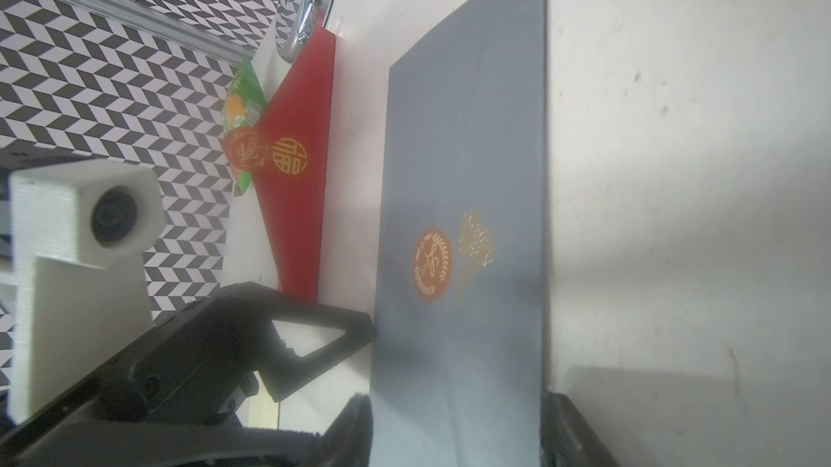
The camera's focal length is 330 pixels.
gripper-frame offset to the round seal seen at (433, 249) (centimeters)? 0.3 cm left, 1.2 cm up and 6.2 cm forward.
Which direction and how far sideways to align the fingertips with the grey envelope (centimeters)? 0.6 cm right.
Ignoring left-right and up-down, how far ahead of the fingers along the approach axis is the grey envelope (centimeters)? 3.1 cm.
